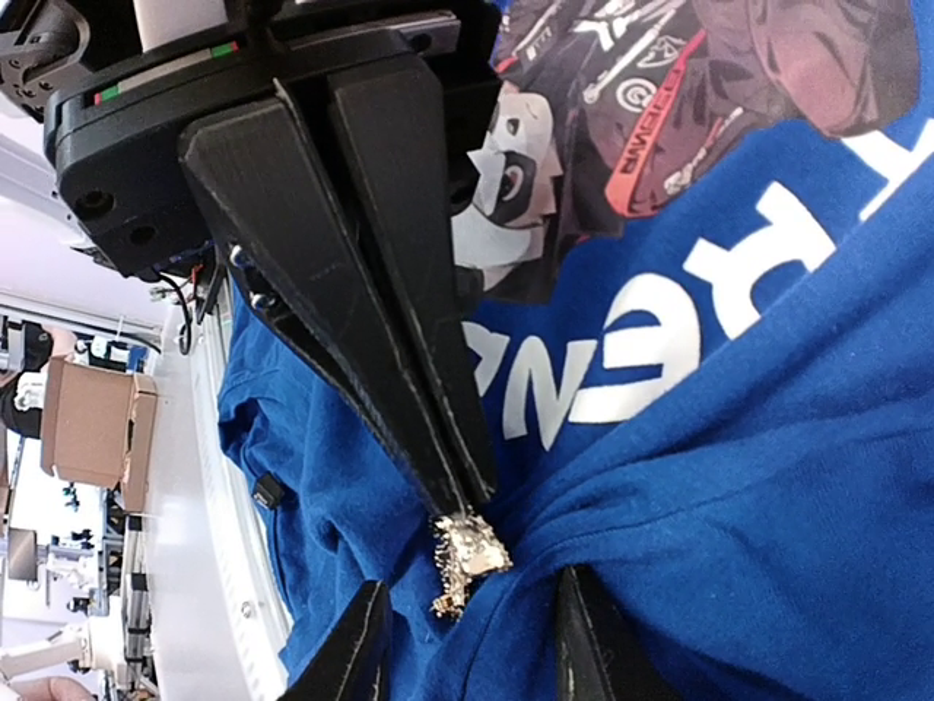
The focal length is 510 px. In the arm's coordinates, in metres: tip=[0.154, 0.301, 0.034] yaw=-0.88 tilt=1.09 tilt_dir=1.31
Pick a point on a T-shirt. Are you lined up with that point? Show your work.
T-shirt: at (695, 230)
Where the gripper would land if it went straight down: (460, 602)
Offset right in the picture ≈ 0.052 m
Offset up in the picture ≈ 0.071 m
Picture right, in the arm's axes = (cos(yaw), sin(yaw)) = (cos(-0.88), sin(-0.88)) = (0.637, -0.771)
Picture up, in the arm's axes = (-sin(yaw), cos(yaw)) = (0.771, 0.637)
Move = offset right × picture right + offset up × picture up = 0.052 × (0.637, -0.771) + 0.071 × (0.771, 0.637) = (0.088, 0.005) m
New position = tip + move = (0.154, 0.301) + (0.088, 0.005) = (0.242, 0.306) m
Distance to move = √(0.088² + 0.005²) = 0.088 m
Lined up (within 0.02 m)? 0.088 ≥ 0.02, so no
